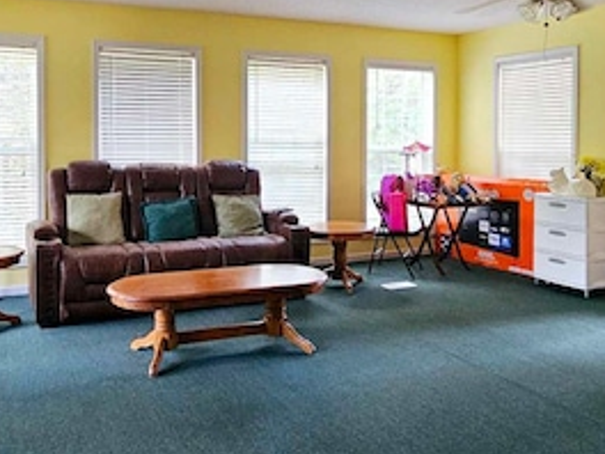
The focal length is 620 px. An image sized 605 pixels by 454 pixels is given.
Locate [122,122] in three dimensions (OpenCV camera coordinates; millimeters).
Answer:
(-1658, -969, 5510)

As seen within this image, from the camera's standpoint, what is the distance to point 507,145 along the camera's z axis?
6.83 meters

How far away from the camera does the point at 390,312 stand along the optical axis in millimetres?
4973

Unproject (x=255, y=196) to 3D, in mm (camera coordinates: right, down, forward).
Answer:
(-451, -312, 5714)

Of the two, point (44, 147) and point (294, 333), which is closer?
point (294, 333)

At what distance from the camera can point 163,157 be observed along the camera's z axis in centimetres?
577

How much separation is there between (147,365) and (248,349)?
2.11 feet

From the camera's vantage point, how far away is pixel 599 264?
18.5 feet

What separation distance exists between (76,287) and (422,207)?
12.4 feet

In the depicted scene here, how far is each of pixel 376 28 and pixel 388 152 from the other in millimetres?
1372

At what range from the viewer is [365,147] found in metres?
6.82

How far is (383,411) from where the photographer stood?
3261 millimetres

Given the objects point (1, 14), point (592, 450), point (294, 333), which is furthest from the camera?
point (1, 14)

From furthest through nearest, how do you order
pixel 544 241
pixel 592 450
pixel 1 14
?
1. pixel 544 241
2. pixel 1 14
3. pixel 592 450

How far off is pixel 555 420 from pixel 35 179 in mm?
4231

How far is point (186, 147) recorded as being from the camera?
586 cm

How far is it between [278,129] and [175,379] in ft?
11.0

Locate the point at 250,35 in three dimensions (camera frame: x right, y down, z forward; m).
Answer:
(-0.52, -1.92, 5.97)

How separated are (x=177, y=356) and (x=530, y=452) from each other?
2028mm

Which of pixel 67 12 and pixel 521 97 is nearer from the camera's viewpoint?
pixel 67 12

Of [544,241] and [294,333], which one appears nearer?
[294,333]

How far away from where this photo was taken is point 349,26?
648 centimetres

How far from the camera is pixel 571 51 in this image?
594 cm
